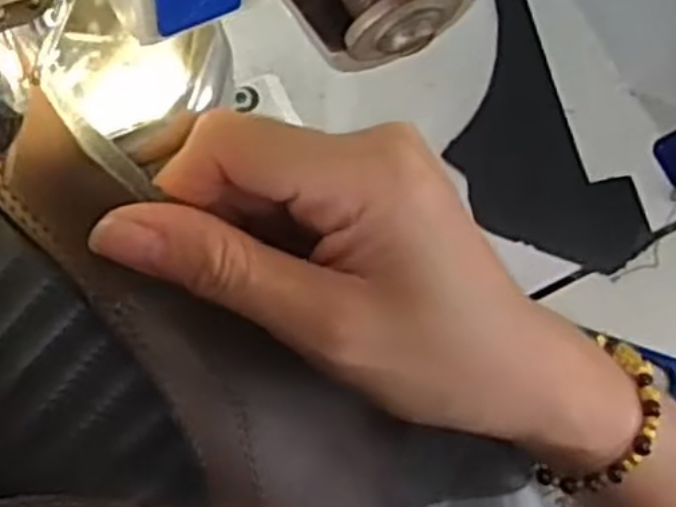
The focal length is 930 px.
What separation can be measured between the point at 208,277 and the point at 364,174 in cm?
4.3

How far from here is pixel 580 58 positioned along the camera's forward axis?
45.8cm

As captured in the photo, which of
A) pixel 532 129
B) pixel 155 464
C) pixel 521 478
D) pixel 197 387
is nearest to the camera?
pixel 155 464

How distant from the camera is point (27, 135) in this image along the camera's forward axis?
0.711 feet

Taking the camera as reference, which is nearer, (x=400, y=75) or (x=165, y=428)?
(x=165, y=428)

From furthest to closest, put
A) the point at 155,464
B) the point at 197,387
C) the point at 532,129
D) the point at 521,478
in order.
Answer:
the point at 532,129, the point at 521,478, the point at 197,387, the point at 155,464

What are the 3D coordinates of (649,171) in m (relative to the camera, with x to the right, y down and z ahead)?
(0.149, -0.039, 0.447)

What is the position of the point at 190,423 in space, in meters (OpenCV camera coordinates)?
(-0.036, 0.041, 0.227)

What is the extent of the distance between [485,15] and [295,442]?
265 millimetres

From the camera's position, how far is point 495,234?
43.0 centimetres

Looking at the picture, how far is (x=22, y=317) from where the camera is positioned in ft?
0.686

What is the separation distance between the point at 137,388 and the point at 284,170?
60 millimetres

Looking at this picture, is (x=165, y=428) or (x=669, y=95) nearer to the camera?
(x=165, y=428)

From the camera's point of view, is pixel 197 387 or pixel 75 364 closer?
pixel 75 364

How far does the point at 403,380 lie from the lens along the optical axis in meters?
0.223

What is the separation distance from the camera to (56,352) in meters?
0.206

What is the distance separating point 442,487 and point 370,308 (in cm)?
10.7

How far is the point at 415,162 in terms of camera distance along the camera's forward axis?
21.4 cm

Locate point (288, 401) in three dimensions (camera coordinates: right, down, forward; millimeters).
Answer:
(-14, 41, 259)

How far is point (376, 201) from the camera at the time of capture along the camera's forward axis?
0.208m

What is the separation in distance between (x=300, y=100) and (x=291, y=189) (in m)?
0.223

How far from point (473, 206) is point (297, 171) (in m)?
0.228

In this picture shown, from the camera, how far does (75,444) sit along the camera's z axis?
19.0 centimetres
